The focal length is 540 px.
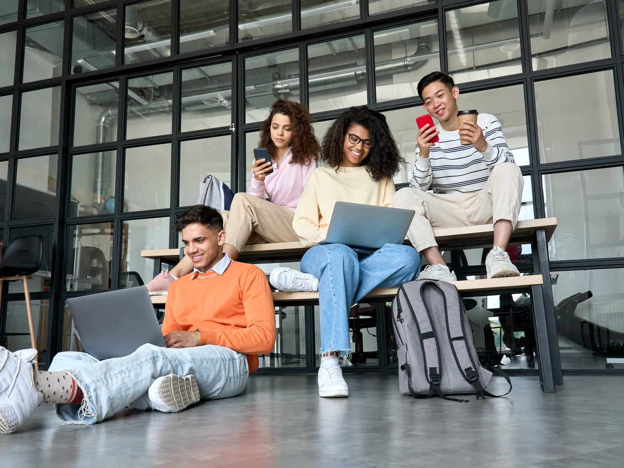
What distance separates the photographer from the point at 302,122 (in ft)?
9.25

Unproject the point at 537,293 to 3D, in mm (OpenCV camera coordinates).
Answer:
(827, 217, 1966)

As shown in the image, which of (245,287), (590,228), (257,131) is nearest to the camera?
(245,287)

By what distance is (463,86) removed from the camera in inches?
118

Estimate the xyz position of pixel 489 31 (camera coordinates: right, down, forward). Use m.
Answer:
(1.00, -1.14, 3.02)

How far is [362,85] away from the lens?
10.6ft

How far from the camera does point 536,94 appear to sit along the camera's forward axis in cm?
289

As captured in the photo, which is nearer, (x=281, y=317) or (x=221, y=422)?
(x=221, y=422)

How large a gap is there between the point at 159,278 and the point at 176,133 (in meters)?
1.33

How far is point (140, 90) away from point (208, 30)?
2.10 ft

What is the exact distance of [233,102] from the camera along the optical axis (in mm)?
3486

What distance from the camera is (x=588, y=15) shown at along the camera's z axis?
113 inches

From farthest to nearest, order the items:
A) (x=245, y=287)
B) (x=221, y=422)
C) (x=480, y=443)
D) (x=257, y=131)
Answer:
(x=257, y=131), (x=245, y=287), (x=221, y=422), (x=480, y=443)

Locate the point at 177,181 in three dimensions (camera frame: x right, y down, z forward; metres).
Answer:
(-0.87, -0.34, 3.49)

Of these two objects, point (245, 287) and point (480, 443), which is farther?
point (245, 287)

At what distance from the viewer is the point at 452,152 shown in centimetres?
251

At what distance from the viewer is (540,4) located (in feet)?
9.72

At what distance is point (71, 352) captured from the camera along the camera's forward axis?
64.1 inches

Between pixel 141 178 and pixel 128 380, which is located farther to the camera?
pixel 141 178

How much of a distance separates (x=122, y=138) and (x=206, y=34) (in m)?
0.91

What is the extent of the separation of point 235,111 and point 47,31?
1.70 m

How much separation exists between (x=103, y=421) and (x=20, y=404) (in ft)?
0.73

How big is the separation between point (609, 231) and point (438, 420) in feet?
6.08
